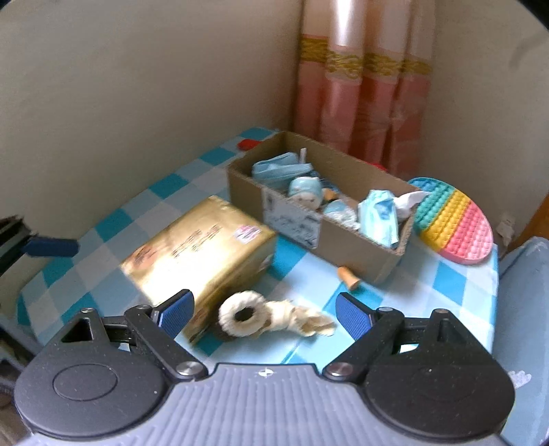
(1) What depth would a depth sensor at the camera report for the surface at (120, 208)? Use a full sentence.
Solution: The camera sees the surface at (120, 208) at a depth of 363 mm.
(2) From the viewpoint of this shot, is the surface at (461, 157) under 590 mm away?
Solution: no
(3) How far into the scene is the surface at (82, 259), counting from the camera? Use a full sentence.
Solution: The surface at (82, 259) lies at roughly 291 mm from the camera.
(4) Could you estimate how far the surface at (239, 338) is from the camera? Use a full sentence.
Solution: Seen from the camera, the surface at (239, 338) lies at a depth of 237 mm.
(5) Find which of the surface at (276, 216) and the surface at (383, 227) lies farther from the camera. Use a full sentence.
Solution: Of the surface at (276, 216) and the surface at (383, 227), the one with the larger depth is the surface at (276, 216).
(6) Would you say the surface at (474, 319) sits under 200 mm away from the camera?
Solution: no
